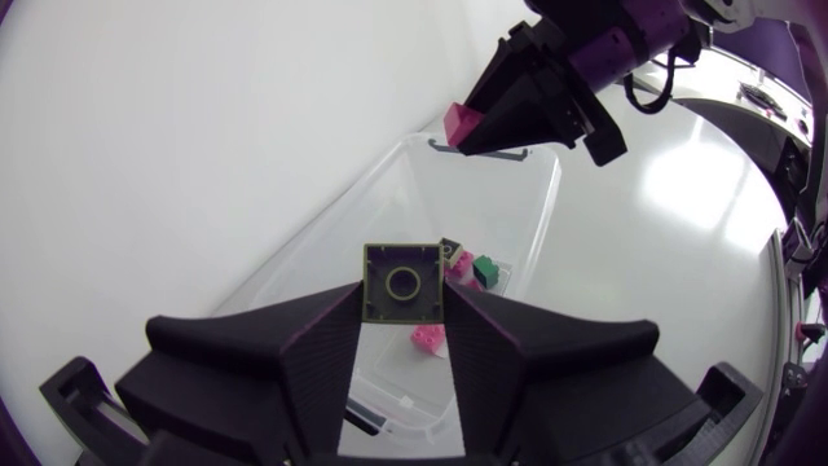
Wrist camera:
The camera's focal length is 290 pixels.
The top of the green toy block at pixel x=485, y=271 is 3.5 centimetres above the table.
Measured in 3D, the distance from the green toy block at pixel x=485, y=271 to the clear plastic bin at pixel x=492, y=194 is 9.5 centimetres.
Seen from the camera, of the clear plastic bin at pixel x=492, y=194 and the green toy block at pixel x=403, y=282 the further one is the clear plastic bin.
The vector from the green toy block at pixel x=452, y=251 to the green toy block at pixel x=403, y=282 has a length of 26.5 centimetres.
